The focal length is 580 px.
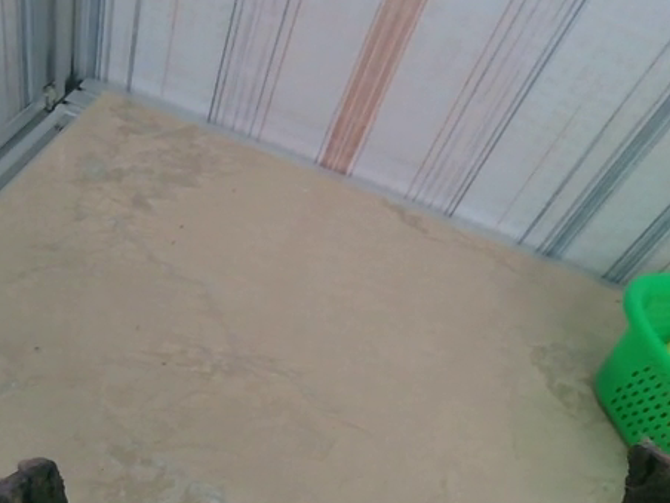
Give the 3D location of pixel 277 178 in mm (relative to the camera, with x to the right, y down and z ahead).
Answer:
(-55, -69, 559)

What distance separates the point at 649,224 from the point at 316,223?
0.37 meters

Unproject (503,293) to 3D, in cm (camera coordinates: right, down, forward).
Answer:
(16.2, 4.0, 55.4)

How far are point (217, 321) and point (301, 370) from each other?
0.230 ft

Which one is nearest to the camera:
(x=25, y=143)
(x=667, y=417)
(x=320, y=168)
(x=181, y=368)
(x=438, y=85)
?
(x=181, y=368)

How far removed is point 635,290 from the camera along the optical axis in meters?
0.45

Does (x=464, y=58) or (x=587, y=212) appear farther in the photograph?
(x=587, y=212)

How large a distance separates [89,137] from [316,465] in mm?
344

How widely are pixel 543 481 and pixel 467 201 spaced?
315mm

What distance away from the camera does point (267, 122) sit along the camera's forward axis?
0.61 metres

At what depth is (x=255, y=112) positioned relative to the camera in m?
0.60

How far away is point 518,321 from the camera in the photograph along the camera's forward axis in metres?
0.53

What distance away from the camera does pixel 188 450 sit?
339mm

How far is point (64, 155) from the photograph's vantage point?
482 mm

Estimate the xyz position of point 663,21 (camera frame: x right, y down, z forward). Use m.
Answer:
(0.279, -0.195, 0.497)

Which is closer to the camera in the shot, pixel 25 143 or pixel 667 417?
pixel 667 417

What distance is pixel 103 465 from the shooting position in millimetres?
316

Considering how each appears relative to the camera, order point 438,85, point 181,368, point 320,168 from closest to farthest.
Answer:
1. point 181,368
2. point 438,85
3. point 320,168

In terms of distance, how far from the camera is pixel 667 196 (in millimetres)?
597

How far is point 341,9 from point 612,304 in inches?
15.91

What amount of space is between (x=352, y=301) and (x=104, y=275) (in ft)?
0.63

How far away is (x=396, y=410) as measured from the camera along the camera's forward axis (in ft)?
1.35
